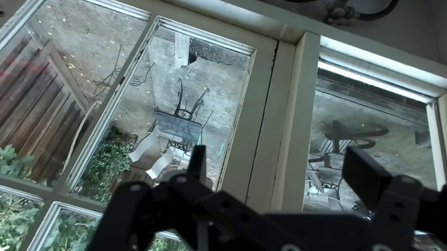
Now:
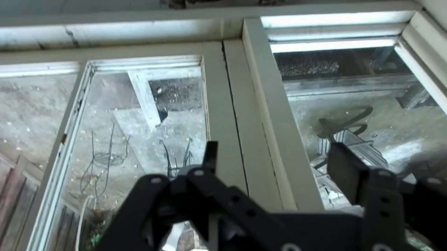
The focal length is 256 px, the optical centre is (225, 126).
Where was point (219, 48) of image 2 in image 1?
[273, 48]
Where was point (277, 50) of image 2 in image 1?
[322, 67]
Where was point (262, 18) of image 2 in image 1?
[322, 37]
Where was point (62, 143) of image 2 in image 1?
[120, 84]
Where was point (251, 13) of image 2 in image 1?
[314, 28]
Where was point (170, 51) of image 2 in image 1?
[230, 33]
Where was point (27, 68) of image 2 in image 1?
[104, 0]
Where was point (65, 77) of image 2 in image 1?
[132, 19]
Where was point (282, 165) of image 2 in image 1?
[282, 178]
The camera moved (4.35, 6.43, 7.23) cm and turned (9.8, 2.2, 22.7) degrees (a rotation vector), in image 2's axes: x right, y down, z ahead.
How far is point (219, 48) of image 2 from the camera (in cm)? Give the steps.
Match in image 1: (273, 48)
Lens distortion: small
Without the rotation = (273, 48) rotated by (-9.8, -2.2, -22.7) degrees = (237, 83)
Shift in y = 83 - 48 = 35 px
Pixels from centre = 83 - 126 = -43 px
Depth = (focal length * move down - pixels from centre * move ahead) / shift = (256 * 6.43 - (-43) * 7.23) / 35 = (1646.08 - (-310.89)) / 35 = 1956.97 / 35 = 55.9 cm
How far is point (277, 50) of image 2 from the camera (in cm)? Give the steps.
Match in image 1: (322, 67)
Lens distortion: small
Without the rotation = (322, 67) rotated by (-9.8, -2.2, -22.7) degrees = (288, 82)
Shift in y = 82 - 50 = 32 px
Pixels from centre = 82 - 126 = -44 px
Depth = (focal length * move down - pixels from centre * move ahead) / shift = (256 * 6.43 - (-44) * 7.23) / 32 = (1646.08 - (-318.12)) / 32 = 1964.2 / 32 = 61.4 cm
